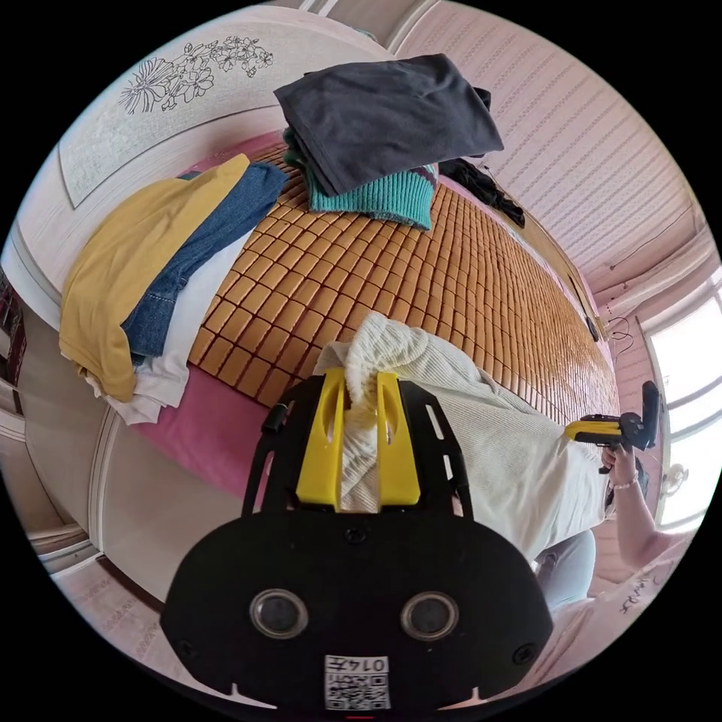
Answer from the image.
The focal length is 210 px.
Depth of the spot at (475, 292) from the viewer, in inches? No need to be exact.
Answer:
15 in
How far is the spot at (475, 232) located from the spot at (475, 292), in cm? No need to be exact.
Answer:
29 cm
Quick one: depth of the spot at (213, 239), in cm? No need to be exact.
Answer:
18 cm
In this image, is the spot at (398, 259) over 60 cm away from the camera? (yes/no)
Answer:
No
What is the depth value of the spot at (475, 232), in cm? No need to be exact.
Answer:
49 cm
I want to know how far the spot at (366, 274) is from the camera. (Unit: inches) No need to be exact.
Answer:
12 in
